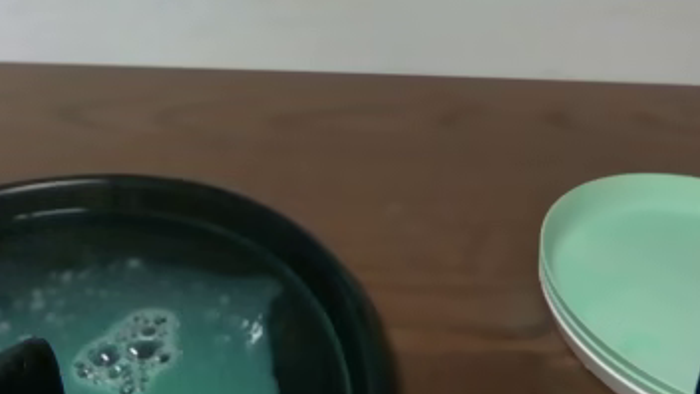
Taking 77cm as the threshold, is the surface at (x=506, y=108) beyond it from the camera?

No

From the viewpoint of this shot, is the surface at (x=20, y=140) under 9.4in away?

No

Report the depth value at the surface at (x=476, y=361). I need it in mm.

319mm

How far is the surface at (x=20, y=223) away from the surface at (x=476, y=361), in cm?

29.0cm

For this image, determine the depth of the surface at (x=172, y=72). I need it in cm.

62.4cm

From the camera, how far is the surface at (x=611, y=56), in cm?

56.9cm

